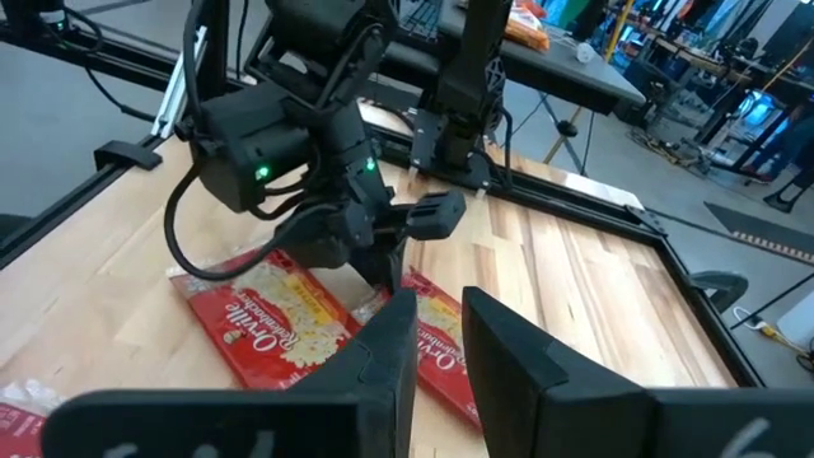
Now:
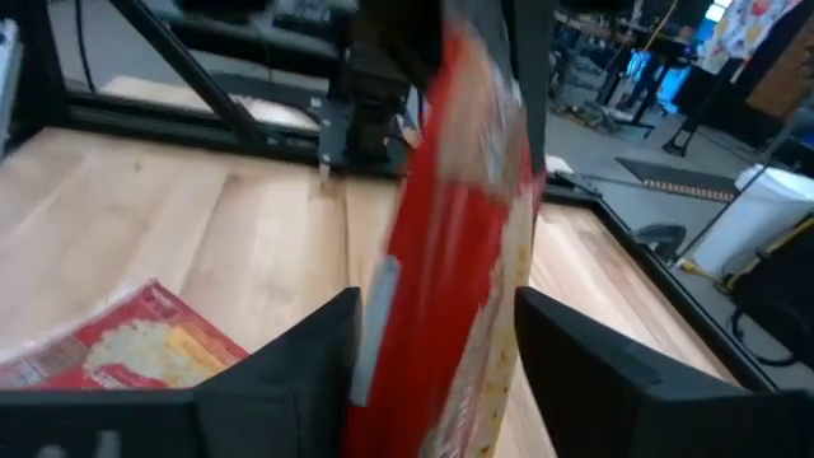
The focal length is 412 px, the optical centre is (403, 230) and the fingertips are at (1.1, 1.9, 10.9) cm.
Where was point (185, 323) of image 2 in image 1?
[297, 273]
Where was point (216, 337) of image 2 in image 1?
[318, 287]
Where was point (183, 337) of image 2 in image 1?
[296, 282]
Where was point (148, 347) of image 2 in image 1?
[272, 283]
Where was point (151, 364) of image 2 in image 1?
[275, 295]
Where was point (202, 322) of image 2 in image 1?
[309, 275]
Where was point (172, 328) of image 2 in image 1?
[288, 274]
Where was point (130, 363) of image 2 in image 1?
[261, 291]
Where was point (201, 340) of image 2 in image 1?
[307, 287]
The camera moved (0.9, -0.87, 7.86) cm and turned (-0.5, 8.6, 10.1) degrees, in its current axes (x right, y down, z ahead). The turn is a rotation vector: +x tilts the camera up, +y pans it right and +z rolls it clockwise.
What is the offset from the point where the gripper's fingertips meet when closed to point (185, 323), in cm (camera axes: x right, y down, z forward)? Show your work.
Match in image 1: (297, 273)
Lens distortion: small
Corrected for the turn = (297, 273) rotated by (0.5, -8.6, -10.1) degrees = (238, 296)
Disparity in x = 238 - 185 = 53 px
Pixels from centre = 238 - 403 = -165 px
Depth = (focal length * move right - pixels from centre * move ahead) / disparity = (412 * 0.9 - (-165) * 7.86) / 53 = (370.8 - (-1296.9)) / 53 = 1667.7 / 53 = 31.5 cm
Right of the camera: about -16.9 cm
Down from the camera: about 7.2 cm
From the fingertips = (right, down, depth) - fingertips = (-16.9, 7.2, 31.5) - (1.1, 1.9, 10.9) = (-18.0, 5.3, 20.6) cm
Would the fingertips close on that exact spot? no
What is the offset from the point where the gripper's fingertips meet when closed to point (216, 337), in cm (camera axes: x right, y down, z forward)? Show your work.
Match in image 1: (318, 287)
Lens distortion: small
Corrected for the turn = (318, 287) rotated by (0.5, -8.6, -10.1) degrees = (263, 306)
Disparity in x = 263 - 216 = 47 px
Pixels from centre = 263 - 403 = -140 px
Depth = (focal length * move right - pixels from centre * move ahead) / disparity = (412 * 0.9 - (-140) * 7.86) / 47 = (370.8 - (-1100.4)) / 47 = 1471.2 / 47 = 31.3 cm
Right of the camera = (x - centre x) * depth / focal length = (216 - 403) * 31.3 / 412 = -14.2 cm
Down from the camera = (y - centre y) * depth / focal length = (337 - 230) * 31.3 / 412 = 8.1 cm
From the fingertips = (right, down, depth) - fingertips = (-14.2, 8.1, 31.3) - (1.1, 1.9, 10.9) = (-15.3, 6.2, 20.4) cm
Would the fingertips close on that exact spot? no
